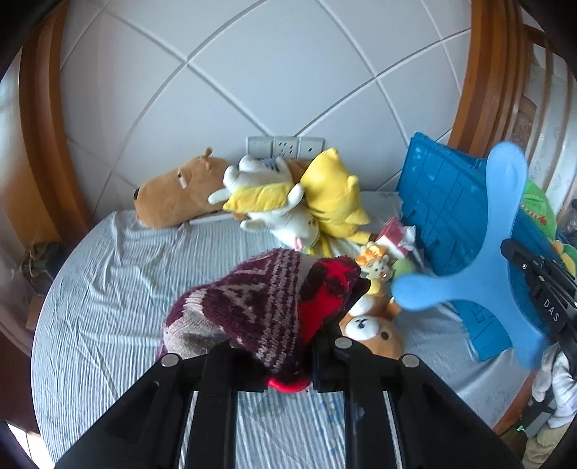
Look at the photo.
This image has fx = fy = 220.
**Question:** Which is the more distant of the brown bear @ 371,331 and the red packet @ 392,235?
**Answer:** red packet

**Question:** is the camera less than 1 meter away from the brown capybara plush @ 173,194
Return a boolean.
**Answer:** True

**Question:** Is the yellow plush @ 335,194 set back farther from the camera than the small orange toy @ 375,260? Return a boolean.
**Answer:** False

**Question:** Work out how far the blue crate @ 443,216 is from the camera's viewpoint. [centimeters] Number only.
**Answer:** 41.2

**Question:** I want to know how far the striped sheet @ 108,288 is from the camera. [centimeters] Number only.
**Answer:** 37.8

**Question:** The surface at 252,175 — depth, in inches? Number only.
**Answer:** 16.3

